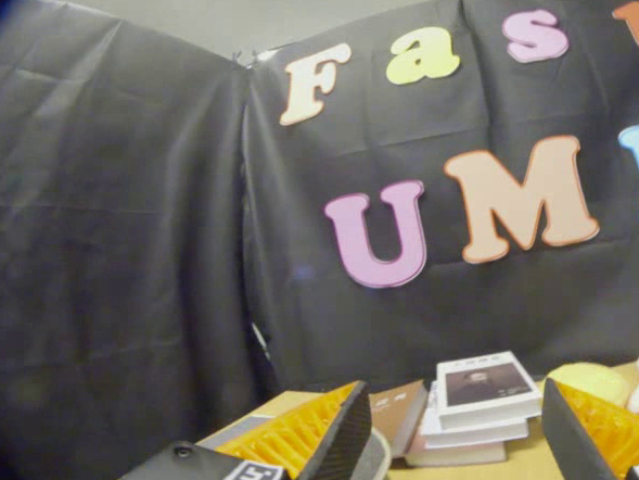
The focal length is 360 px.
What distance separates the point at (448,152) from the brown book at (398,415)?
Around 29.8 inches, point to point.
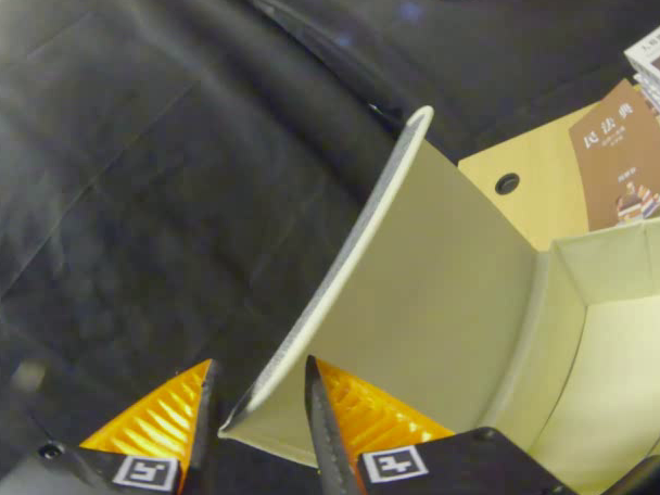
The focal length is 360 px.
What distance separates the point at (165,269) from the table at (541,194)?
Around 28.1 inches, point to point.
